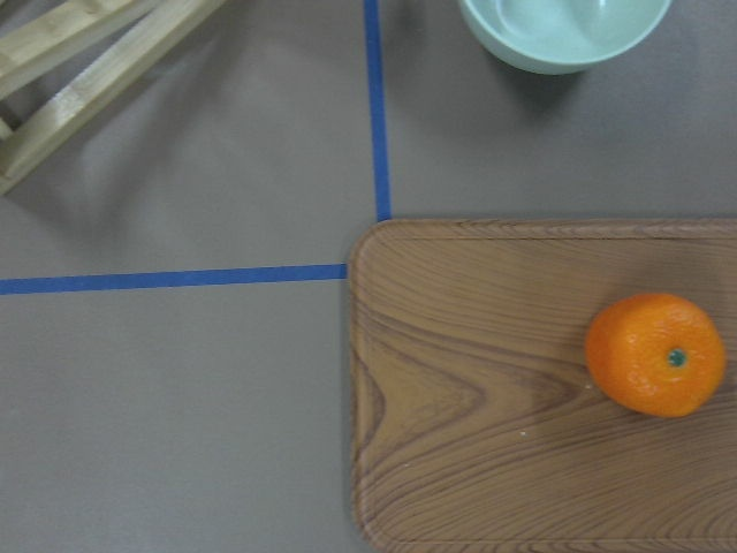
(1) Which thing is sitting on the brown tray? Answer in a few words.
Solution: an orange
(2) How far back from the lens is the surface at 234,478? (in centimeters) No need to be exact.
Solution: Depth: 35 centimeters.
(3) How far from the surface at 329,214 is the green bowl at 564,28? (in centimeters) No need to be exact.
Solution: 20 centimeters
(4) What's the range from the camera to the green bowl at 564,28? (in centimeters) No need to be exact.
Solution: Estimated at 35 centimeters.
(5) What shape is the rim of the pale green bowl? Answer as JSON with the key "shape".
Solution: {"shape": "round"}
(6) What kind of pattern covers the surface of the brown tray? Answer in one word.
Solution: woodgrain
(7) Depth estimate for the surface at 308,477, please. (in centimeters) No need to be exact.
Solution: Roughly 35 centimeters.
